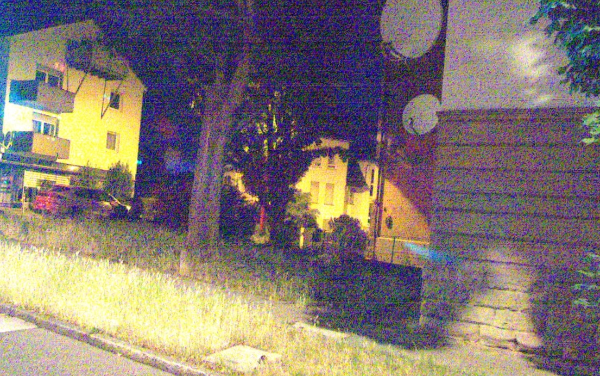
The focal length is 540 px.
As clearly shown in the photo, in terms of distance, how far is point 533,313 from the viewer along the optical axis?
6.90 meters

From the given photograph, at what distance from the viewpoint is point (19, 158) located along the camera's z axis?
31.1 metres

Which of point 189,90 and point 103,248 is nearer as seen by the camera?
point 103,248

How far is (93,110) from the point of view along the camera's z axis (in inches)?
1317

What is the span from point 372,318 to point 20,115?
27.2m

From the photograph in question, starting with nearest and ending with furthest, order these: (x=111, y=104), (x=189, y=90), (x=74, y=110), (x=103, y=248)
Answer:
1. (x=103, y=248)
2. (x=189, y=90)
3. (x=74, y=110)
4. (x=111, y=104)

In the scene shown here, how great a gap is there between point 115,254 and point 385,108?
1530 cm

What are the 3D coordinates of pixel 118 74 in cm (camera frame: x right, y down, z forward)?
(-1141, -688, 3286)

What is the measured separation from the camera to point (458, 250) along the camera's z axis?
24.2ft

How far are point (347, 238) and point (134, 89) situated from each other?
27.1m

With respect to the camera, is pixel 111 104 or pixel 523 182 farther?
pixel 111 104

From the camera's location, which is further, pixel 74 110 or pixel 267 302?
pixel 74 110

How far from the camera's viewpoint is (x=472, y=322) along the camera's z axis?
23.6 ft

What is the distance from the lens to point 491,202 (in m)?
7.26

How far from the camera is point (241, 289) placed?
8956 millimetres

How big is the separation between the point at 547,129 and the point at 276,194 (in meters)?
15.8

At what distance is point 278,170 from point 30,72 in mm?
17064

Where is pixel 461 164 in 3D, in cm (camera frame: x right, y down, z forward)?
(212, -30, 746)

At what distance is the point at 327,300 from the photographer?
29.4 ft

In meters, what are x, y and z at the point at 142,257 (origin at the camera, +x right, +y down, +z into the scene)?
(-3.21, 1.36, 10.58)

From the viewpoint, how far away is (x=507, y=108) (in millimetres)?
7343

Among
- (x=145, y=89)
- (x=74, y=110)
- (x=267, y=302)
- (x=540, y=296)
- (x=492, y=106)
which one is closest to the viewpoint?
(x=540, y=296)

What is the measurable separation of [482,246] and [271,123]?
1694 centimetres
